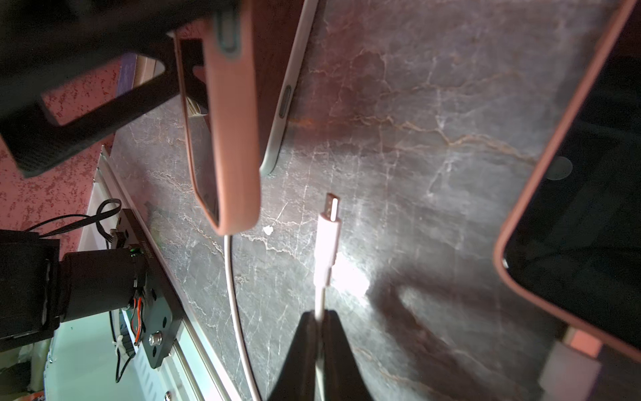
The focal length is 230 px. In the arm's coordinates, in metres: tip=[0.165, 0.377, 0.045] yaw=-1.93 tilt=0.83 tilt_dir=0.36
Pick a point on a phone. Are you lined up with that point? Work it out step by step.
Phone: at (568, 243)
Spot straight below the gripper: (354, 304)
Gap right in the picture ≈ 0.081 m
Gap up in the picture ≈ 0.035 m
Picture right, in the arm's axes = (cos(yaw), sin(yaw)) = (cos(-1.93), sin(-1.93)) = (-0.352, -0.936)
Picture up, in the arm's axes = (-sin(yaw), cos(yaw)) = (0.936, -0.352)
Move = gap right × picture right + gap up × picture up = 0.081 × (-0.352, -0.936) + 0.035 × (0.936, -0.352) = (0.004, -0.088) m
New position = tip + move = (0.165, 0.377) + (0.004, -0.088) = (0.169, 0.289) m
Distance to move = √(0.004² + (-0.088)²) = 0.088 m
Lined up (within 0.02 m)? 0.088 ≥ 0.02, so no
